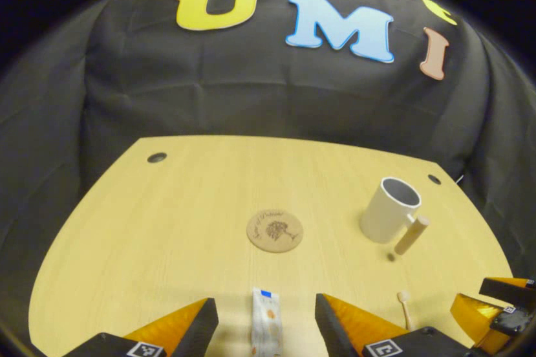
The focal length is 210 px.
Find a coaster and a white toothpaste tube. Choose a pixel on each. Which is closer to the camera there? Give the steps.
Coaster: pixel (273, 227), depth ≈ 34.6 cm
White toothpaste tube: pixel (268, 343), depth ≈ 18.9 cm
Depths: 18.9 < 34.6
Closer: white toothpaste tube
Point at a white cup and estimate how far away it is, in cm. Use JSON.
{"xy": [394, 205], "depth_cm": 27.9}
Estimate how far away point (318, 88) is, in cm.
55.7
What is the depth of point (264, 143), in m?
0.61
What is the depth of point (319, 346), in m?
0.20
